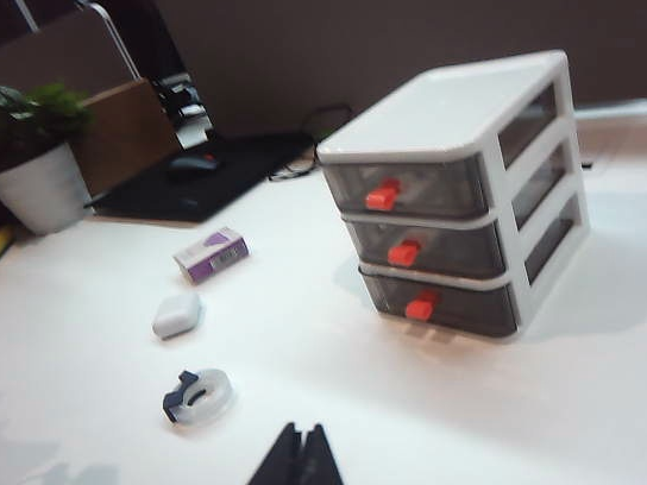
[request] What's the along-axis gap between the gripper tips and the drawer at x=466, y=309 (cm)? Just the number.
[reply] 24.5
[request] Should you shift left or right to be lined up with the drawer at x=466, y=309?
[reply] right
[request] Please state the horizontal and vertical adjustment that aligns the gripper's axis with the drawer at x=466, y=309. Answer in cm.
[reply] right: 8.3, down: 16.8
